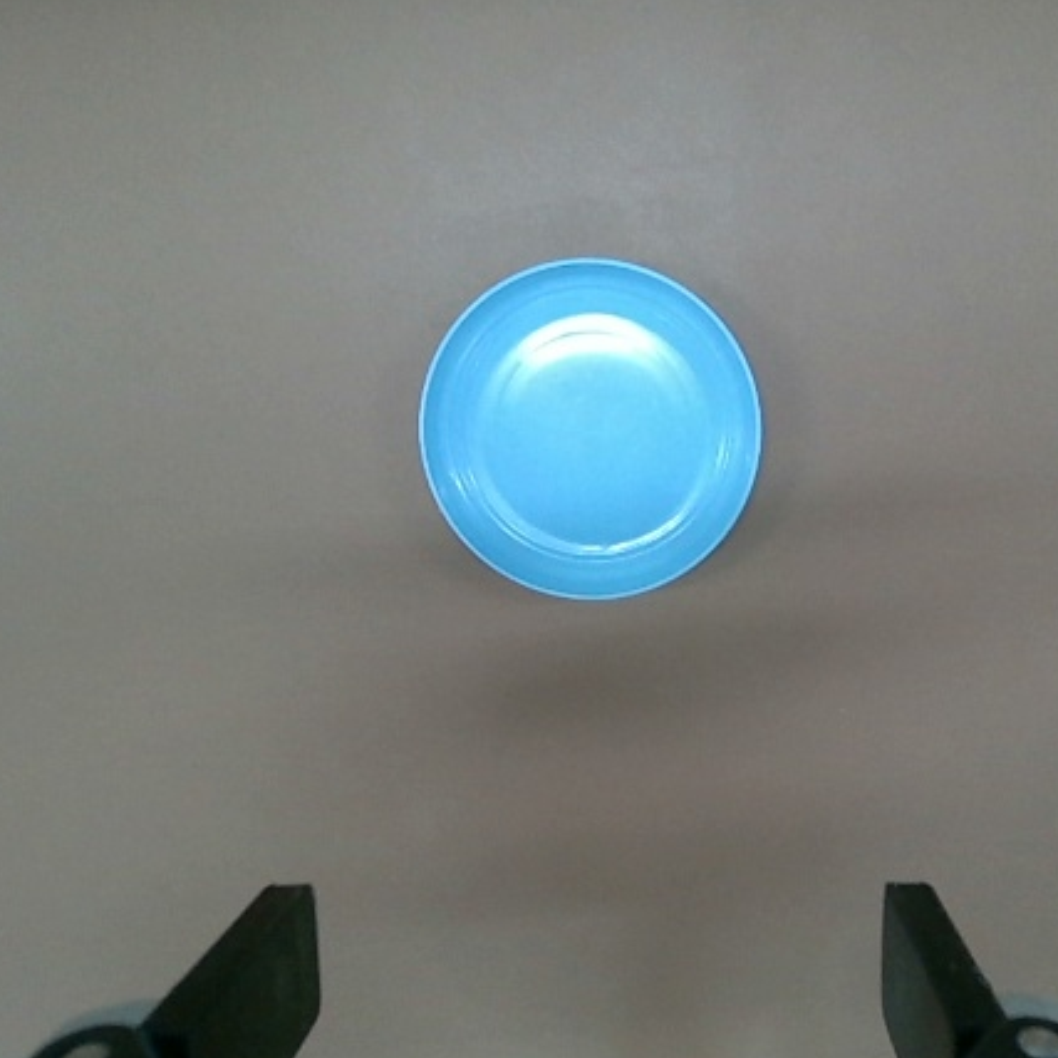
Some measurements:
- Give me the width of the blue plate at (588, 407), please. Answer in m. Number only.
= 0.197
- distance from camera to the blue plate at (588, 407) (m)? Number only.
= 0.571
